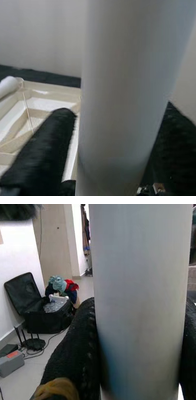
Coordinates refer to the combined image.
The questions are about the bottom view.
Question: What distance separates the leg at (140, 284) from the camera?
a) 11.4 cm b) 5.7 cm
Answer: b

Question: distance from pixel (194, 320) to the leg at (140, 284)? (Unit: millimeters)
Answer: 26 mm

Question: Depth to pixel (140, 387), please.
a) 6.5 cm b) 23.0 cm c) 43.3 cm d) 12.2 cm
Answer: a

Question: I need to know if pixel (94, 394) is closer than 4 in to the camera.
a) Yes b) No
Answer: a

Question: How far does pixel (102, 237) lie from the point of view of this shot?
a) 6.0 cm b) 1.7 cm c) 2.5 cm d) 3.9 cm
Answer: a

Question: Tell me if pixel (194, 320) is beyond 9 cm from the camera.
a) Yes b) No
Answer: b

